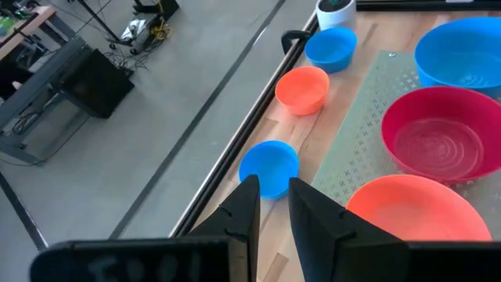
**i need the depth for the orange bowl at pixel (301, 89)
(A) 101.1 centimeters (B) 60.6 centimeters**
(B) 60.6 centimeters

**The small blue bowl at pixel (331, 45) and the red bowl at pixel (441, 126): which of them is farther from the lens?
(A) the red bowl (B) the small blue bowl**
(B) the small blue bowl

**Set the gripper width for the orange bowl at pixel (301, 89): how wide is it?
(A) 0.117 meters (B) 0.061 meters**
(A) 0.117 meters

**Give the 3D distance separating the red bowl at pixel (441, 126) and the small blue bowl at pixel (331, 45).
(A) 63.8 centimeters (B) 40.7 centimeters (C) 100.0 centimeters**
(B) 40.7 centimeters

